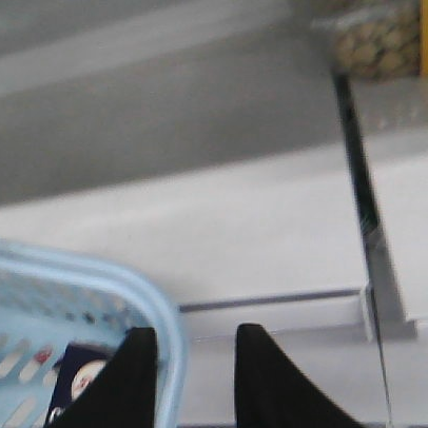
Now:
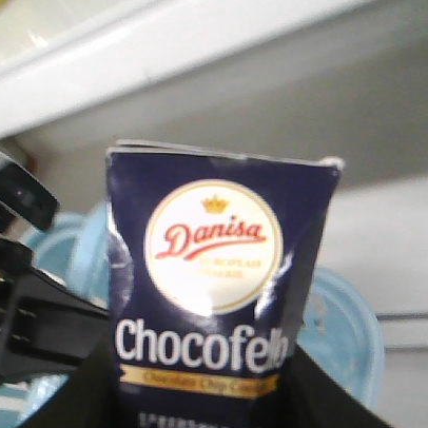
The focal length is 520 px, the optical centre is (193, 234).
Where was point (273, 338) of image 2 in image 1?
moved
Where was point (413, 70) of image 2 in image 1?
[249, 55]
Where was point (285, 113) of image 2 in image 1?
[120, 96]
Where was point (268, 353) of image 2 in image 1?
moved
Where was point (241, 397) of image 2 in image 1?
moved
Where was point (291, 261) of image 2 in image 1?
moved
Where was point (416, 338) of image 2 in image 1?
hidden
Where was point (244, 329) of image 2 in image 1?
moved
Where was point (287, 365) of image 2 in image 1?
on the gripper
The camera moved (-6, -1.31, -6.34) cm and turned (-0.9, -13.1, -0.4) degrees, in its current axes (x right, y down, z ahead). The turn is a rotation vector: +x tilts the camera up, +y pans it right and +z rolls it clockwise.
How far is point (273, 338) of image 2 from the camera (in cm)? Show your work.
In image 1: it moved, so can't triangulate
Depth by eye: about 8.2 cm
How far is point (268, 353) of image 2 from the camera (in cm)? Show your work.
In image 1: it moved, so can't triangulate
Depth by eye: about 8.2 cm
